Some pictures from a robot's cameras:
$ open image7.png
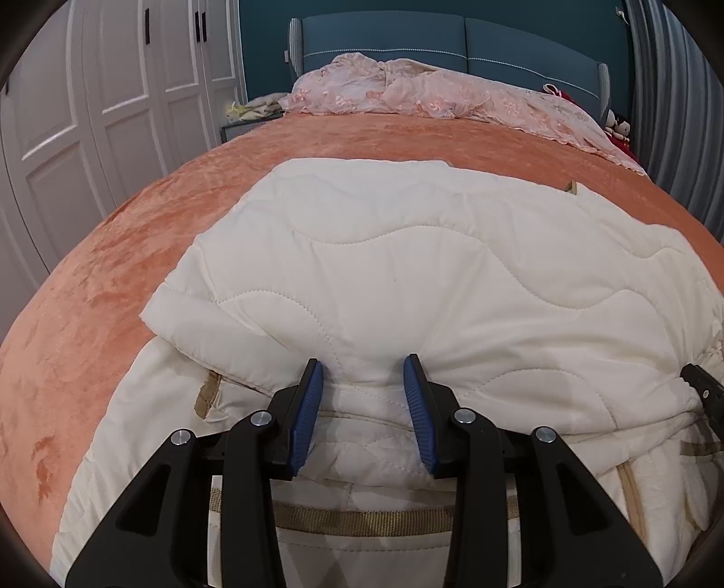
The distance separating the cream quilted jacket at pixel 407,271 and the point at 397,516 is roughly 10.5 centimetres.
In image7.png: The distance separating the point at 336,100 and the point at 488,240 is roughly 106.6 centimetres.
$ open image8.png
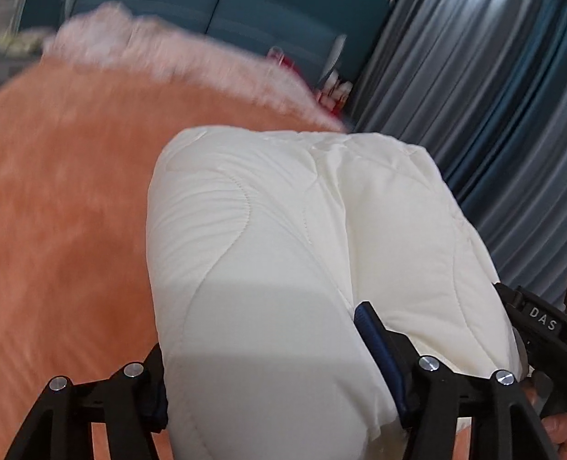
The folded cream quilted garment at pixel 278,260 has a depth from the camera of 9.4 centimetres.
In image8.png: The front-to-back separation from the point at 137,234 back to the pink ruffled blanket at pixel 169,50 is 66.8 centimetres.
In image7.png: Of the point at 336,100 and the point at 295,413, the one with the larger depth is the point at 336,100.
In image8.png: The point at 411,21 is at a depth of 156.1 centimetres.
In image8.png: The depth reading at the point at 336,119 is 158.1 centimetres.
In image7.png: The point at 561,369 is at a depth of 9.1 centimetres.
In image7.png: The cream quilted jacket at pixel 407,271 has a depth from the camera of 12.9 centimetres.
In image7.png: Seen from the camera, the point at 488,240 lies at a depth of 13.0 centimetres.
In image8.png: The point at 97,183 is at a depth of 41.4 centimetres.
